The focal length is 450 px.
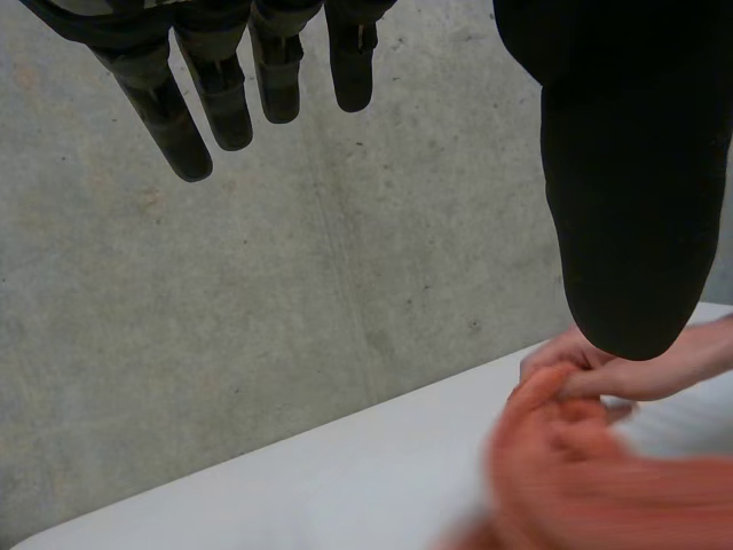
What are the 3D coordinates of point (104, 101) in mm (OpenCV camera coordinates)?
(-357, -242, 606)

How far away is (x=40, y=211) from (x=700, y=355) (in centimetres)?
75.1

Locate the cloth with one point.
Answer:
(597, 481)

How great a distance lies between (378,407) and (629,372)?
0.461 metres

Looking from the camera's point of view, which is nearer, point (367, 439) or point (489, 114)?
point (367, 439)

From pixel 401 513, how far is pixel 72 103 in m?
0.662

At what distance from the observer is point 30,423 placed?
609mm

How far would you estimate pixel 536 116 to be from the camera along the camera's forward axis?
0.823 metres

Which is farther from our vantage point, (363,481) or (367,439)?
(367,439)

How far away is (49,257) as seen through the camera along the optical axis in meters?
0.600

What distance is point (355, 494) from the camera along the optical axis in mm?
539

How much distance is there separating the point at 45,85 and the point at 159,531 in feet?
1.941

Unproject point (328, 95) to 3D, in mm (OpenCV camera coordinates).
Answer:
(-62, -286, 700)

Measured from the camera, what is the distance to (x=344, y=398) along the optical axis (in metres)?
0.747

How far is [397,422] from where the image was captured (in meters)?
0.685

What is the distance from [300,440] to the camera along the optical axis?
70.0cm

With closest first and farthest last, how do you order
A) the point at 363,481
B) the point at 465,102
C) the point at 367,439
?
1. the point at 363,481
2. the point at 367,439
3. the point at 465,102

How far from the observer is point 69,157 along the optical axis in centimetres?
59.8
